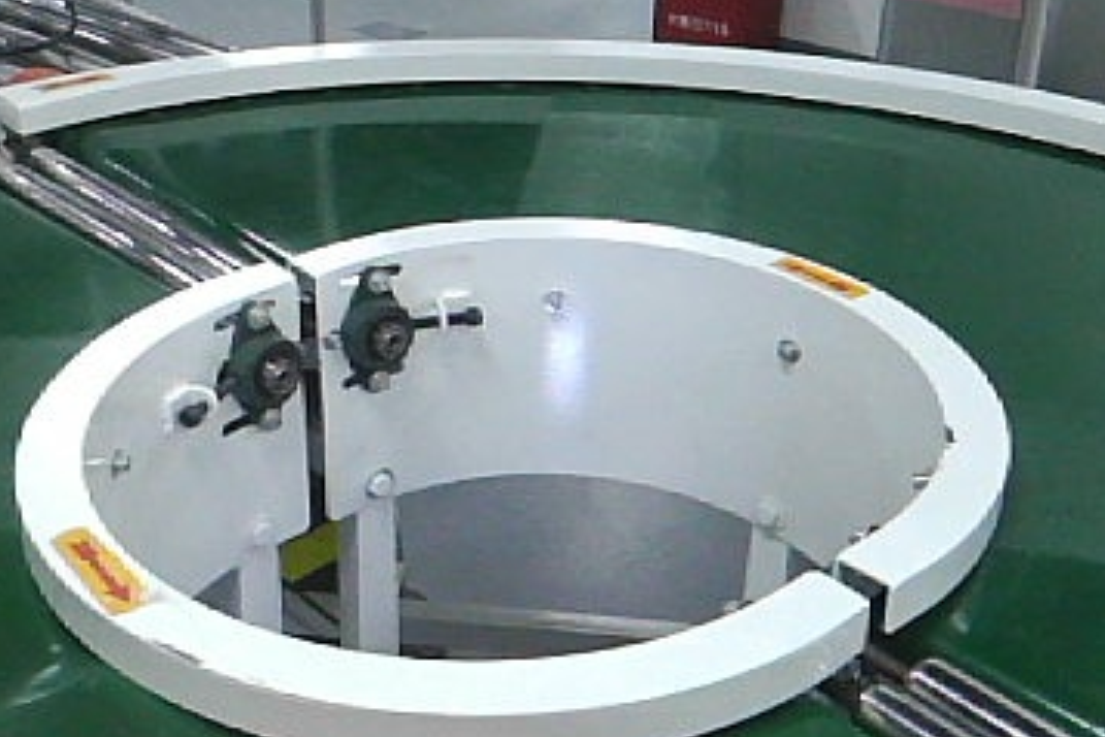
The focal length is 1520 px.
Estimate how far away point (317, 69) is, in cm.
168.8
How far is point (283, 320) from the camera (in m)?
1.167
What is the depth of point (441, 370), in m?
1.282
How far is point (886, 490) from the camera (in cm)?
110.8
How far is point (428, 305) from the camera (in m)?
1.248
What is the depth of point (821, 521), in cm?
121.0
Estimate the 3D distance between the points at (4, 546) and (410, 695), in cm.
30.5
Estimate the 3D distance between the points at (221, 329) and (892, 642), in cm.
53.4
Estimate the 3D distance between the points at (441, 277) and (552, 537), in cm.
113.8
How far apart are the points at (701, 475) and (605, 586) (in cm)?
94.9
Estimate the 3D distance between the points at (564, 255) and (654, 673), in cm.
55.7
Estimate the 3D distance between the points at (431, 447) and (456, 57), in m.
0.602
